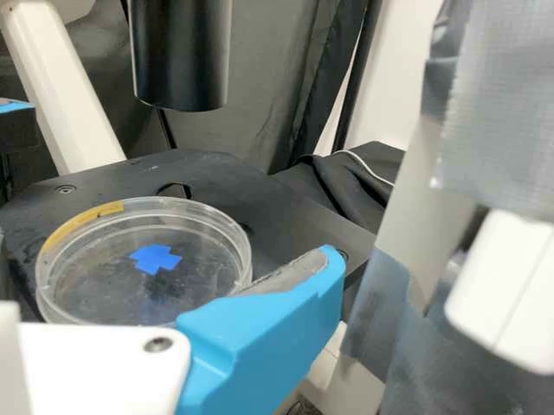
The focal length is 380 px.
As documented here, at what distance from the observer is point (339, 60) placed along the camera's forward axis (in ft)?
3.216

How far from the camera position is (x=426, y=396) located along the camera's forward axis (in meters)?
0.108

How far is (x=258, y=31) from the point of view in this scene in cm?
88.7

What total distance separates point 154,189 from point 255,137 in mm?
766

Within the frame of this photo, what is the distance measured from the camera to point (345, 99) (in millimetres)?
1004

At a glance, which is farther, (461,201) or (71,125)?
(71,125)

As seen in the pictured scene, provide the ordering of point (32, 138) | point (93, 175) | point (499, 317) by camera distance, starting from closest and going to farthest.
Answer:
point (499, 317) → point (32, 138) → point (93, 175)

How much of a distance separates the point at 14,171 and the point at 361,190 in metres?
0.742

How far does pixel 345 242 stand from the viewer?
245mm

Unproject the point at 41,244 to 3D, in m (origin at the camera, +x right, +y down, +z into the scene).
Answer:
(-0.129, 0.020, 0.206)

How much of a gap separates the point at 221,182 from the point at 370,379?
18.7cm

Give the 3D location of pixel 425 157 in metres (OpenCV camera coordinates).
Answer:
(0.038, -0.013, 0.099)

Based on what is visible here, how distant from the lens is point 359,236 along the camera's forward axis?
0.252 metres

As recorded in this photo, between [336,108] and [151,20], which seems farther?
[336,108]

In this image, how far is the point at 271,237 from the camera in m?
0.240

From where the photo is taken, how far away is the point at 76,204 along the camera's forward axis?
0.794 ft

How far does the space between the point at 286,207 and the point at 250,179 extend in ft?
0.149
